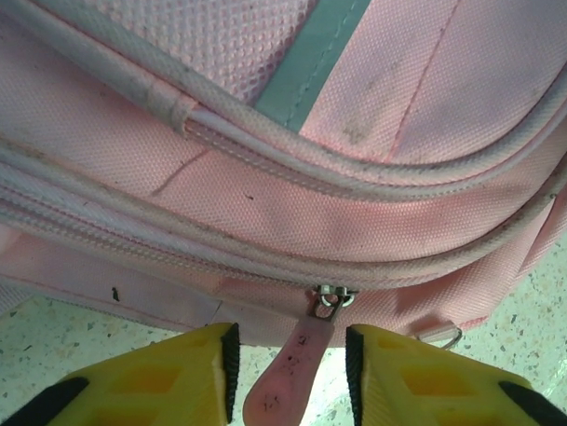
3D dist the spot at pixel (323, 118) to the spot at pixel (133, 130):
1.5 inches
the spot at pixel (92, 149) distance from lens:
2.9 inches
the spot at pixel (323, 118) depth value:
2.8 inches
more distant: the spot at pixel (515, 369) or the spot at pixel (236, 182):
the spot at pixel (515, 369)
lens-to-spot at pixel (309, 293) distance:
3.6 inches
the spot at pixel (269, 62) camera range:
2.6 inches
